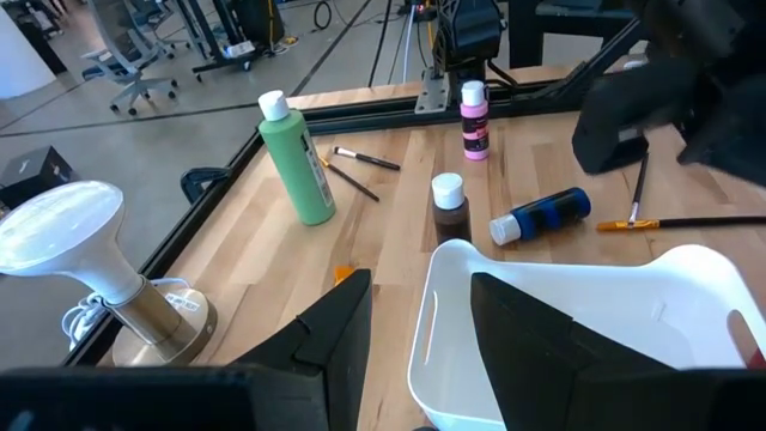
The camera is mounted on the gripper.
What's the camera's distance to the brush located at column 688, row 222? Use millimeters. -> Around 368 millimeters
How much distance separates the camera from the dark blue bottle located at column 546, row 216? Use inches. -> Around 15 inches
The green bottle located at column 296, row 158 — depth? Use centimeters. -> Around 43 centimeters
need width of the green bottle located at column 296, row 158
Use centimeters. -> Around 5 centimeters
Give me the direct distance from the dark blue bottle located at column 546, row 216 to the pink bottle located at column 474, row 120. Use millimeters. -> Around 167 millimeters
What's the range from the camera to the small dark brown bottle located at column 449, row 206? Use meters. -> Around 0.34 meters
